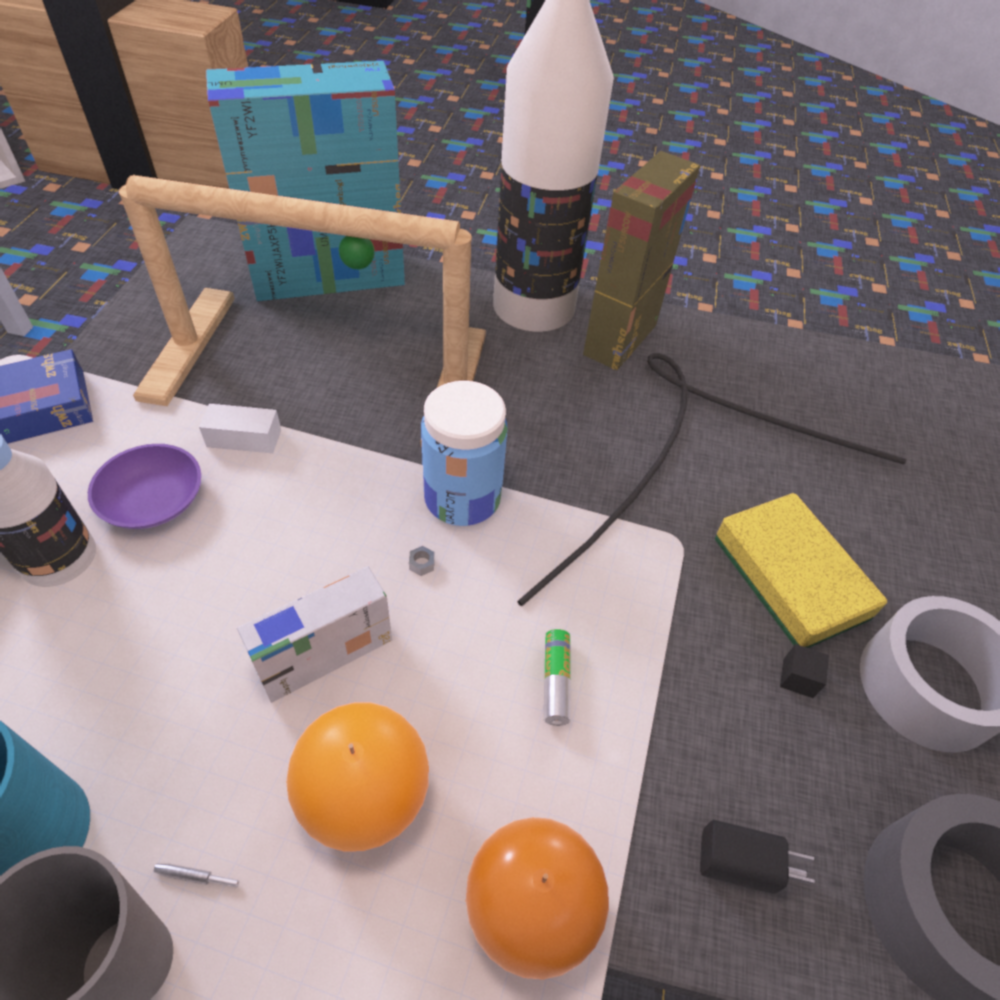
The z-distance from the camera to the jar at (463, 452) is 538 mm.
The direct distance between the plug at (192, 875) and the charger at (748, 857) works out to 326 mm.
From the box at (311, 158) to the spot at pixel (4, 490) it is 388 mm.
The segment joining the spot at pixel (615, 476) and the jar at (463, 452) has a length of 174 mm.
